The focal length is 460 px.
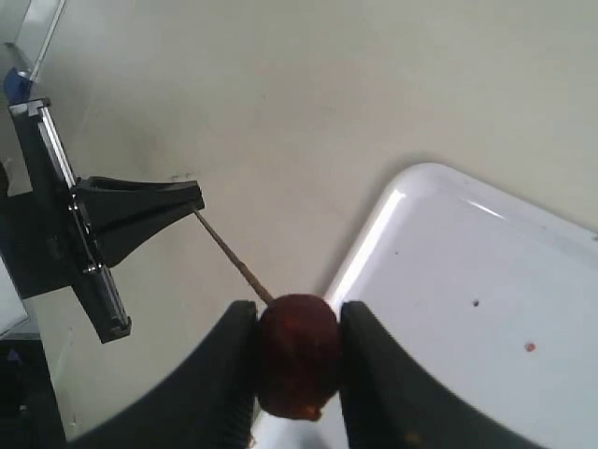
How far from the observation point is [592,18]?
0.808 feet

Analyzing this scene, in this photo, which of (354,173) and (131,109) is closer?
(354,173)

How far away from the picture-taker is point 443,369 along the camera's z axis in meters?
0.254

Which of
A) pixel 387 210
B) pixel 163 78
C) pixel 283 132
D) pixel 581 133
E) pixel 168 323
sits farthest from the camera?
pixel 163 78

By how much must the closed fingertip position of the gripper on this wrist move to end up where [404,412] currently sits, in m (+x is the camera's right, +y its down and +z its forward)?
(0.017, -0.001, -0.050)

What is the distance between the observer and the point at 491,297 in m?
0.245

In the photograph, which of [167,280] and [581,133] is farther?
[167,280]

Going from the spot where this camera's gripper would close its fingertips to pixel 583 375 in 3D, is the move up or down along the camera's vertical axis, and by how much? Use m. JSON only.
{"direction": "down", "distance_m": 0.044}

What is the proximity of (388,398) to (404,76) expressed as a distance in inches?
11.32

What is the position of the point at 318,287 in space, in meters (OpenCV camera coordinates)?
(0.015, 0.059, 0.335)

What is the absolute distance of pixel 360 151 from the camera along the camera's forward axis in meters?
0.339

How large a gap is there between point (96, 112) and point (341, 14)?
52.7cm

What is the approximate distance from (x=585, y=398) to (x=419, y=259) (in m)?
0.106

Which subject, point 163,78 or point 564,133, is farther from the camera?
point 163,78

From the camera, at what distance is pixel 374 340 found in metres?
0.094

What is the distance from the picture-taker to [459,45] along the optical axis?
0.990ft

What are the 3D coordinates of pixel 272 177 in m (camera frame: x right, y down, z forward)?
(-0.022, -0.026, 0.405)

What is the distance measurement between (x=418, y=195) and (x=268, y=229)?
145 millimetres

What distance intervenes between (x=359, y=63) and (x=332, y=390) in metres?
0.307

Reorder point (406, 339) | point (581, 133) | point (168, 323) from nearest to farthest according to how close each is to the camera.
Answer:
point (581, 133) → point (406, 339) → point (168, 323)

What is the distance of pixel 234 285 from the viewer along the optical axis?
15.93 inches

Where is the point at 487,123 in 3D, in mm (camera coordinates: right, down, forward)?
(112, -50, 274)

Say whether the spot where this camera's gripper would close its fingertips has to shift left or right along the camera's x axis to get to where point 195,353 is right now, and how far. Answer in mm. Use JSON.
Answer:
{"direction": "left", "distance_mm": 19}

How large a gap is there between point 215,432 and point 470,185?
0.230 m

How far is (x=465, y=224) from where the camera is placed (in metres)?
0.264

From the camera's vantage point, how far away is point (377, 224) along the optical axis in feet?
0.985

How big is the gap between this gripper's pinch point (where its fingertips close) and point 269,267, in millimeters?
260
